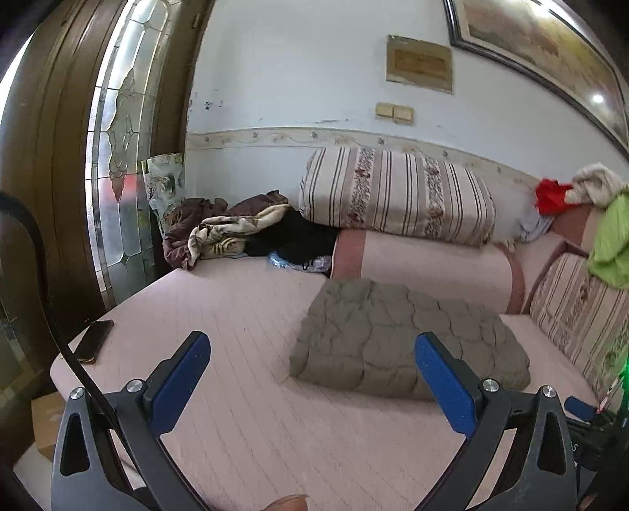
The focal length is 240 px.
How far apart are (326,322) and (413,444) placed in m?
0.297

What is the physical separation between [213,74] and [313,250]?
1183 millimetres

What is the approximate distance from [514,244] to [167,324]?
1444 millimetres

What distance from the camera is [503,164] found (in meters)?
0.839

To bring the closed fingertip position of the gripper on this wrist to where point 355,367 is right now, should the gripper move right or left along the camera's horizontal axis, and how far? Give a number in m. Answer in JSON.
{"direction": "right", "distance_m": 0.072}

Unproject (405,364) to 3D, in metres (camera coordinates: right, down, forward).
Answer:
(0.159, 0.175, 0.371)

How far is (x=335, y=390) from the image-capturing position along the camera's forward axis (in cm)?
41.4

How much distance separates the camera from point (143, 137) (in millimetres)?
780

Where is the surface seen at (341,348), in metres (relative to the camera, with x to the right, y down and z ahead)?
(0.050, 0.149, 0.407)

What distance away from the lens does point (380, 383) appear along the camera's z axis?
0.370 m

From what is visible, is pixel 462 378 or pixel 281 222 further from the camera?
pixel 281 222

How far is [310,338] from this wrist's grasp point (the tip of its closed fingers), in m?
0.313

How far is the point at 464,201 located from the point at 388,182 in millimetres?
312

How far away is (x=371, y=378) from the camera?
1.221 ft

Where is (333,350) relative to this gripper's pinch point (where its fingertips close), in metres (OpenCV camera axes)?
(0.035, 0.116, 0.274)

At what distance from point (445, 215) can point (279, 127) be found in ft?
2.763

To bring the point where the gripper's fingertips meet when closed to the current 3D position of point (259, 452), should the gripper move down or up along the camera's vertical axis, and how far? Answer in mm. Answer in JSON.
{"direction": "down", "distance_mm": 243}

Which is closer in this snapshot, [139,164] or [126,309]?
[126,309]

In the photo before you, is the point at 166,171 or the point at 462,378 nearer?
the point at 462,378

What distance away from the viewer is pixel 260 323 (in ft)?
1.940

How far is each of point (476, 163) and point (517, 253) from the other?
473mm

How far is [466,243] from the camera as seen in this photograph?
0.823m

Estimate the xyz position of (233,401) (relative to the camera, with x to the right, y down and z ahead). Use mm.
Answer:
(-137, 239, 354)

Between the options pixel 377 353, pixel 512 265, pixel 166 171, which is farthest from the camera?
pixel 166 171

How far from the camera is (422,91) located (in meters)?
0.835

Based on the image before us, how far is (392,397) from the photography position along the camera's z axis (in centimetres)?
39.9

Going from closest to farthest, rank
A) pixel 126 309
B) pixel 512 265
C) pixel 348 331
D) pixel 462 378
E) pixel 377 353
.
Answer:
1. pixel 462 378
2. pixel 377 353
3. pixel 348 331
4. pixel 126 309
5. pixel 512 265
